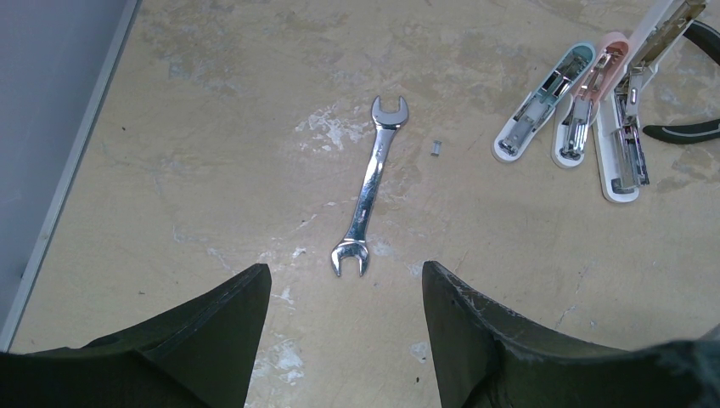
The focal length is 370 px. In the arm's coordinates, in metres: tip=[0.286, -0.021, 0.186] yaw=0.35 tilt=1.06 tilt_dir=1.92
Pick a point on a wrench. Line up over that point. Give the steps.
Wrench: at (388, 121)
Spot straight below the gripper: (353, 281)
Gap right in the image ≈ 0.031 m
Gap up in the image ≈ 0.146 m
Image right, in the arm's axes = (cos(yaw), sin(yaw)) = (cos(0.35), sin(0.35)) = (0.939, 0.343)
Image up, in the arm's axes = (-sin(yaw), cos(yaw)) = (-0.343, 0.939)
Move = gap right × image right + gap up × image up = 0.031 × (0.939, 0.343) + 0.146 × (-0.343, 0.939) = (-0.021, 0.148) m
Target = tip + move = (0.286, -0.021) + (-0.021, 0.148) = (0.265, 0.127) m
Length of the move = √((-0.021)² + 0.148²) = 0.149 m
Lined up before the move (within 0.02 m)? 0.149 ≥ 0.02, so no
